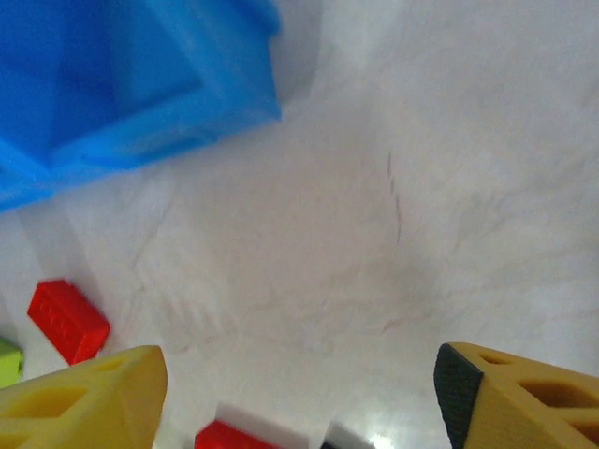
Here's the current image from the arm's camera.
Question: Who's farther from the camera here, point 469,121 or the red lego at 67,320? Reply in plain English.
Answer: In terms of distance to the camera, between point 469,121 and the red lego at 67,320 the larger belongs to the red lego at 67,320.

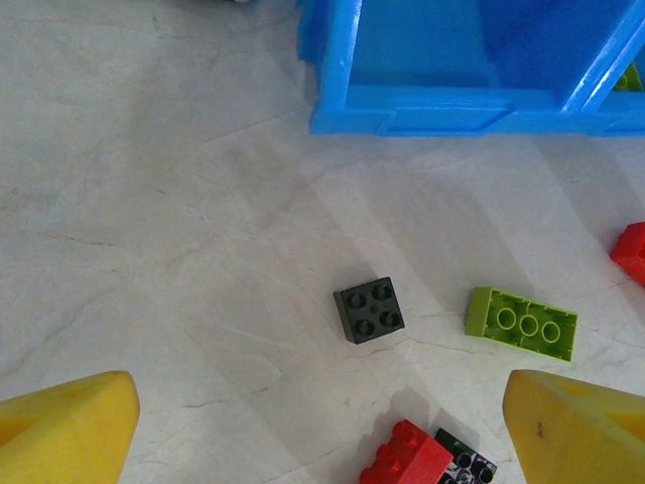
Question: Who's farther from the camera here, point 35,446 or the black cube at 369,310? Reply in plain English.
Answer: In terms of distance to the camera, between point 35,446 and the black cube at 369,310 the larger belongs to the black cube at 369,310.

